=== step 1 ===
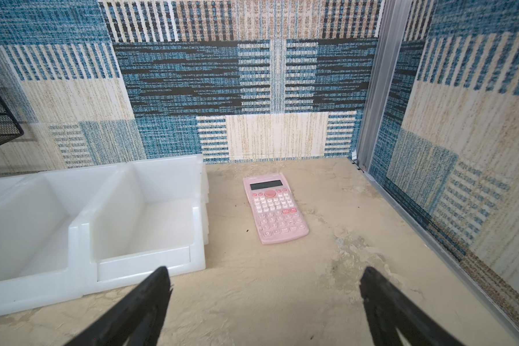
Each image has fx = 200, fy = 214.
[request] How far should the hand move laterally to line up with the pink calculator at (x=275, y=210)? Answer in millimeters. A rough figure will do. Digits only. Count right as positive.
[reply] +18
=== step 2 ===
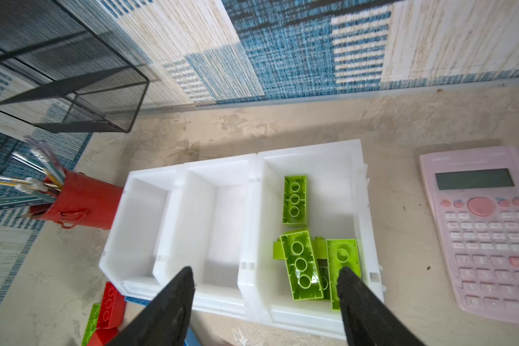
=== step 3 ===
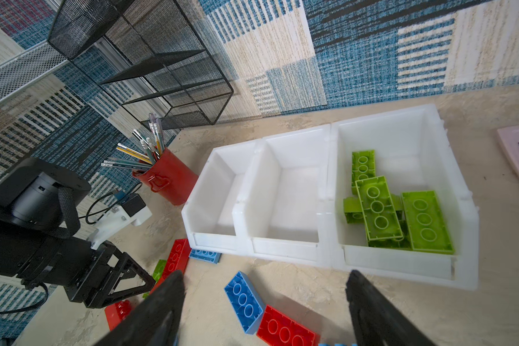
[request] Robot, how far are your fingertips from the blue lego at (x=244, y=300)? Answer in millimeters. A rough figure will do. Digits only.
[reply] 206
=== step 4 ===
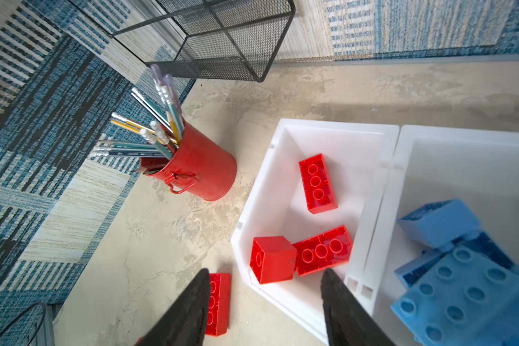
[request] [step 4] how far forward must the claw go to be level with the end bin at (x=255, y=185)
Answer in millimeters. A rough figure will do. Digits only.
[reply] 122
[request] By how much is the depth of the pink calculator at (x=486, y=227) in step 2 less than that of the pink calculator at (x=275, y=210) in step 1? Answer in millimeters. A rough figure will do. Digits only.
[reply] 124
